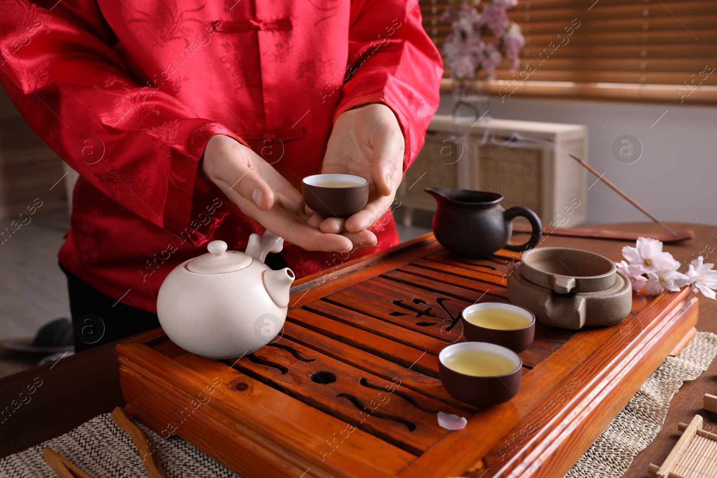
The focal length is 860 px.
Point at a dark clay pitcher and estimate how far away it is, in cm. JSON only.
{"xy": [478, 222], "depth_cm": 94.7}
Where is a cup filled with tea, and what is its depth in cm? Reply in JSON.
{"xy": [480, 372], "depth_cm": 68.0}
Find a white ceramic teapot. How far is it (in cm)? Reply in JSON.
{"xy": [226, 299], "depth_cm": 70.2}
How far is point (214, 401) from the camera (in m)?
0.672
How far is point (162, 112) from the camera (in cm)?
84.6
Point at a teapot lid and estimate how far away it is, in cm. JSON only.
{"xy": [218, 260], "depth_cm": 72.9}
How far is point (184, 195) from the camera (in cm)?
81.2
